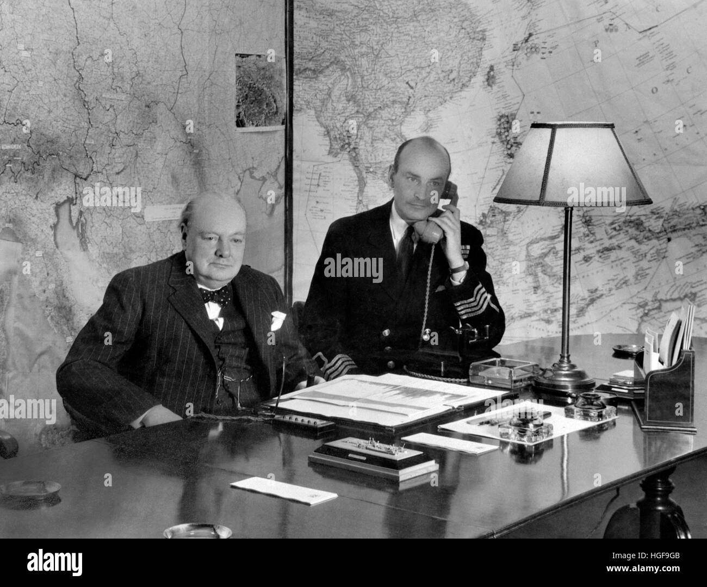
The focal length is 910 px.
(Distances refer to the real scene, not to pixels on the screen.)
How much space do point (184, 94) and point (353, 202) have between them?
37.4 inches

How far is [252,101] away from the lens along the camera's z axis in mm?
3721

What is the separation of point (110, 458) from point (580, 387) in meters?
1.29

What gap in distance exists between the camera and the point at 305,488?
5.22 feet

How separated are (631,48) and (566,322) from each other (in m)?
1.62

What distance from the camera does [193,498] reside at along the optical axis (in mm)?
1539

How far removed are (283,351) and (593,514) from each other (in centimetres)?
139

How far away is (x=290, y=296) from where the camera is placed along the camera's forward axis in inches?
159

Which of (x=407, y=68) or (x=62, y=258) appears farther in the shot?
(x=407, y=68)

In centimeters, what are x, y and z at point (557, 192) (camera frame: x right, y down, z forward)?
(54, -27, 241)

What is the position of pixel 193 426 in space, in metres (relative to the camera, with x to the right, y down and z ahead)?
(-0.36, 0.30, 2.04)

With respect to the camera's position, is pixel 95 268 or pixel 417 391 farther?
pixel 95 268

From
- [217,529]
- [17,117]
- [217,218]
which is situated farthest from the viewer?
[217,218]

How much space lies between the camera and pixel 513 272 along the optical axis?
3.90 meters

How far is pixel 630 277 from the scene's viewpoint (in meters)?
3.72

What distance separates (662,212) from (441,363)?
4.85ft

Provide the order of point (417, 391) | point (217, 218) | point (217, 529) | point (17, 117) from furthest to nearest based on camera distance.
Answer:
point (217, 218)
point (17, 117)
point (417, 391)
point (217, 529)

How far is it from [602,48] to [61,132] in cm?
211

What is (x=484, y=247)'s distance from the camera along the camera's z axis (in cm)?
393

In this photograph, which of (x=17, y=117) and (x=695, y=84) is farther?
(x=695, y=84)

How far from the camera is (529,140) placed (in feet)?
8.25

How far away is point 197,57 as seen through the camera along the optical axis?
345 cm

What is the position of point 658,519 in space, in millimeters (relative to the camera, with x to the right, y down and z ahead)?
(758, 560, 2250)
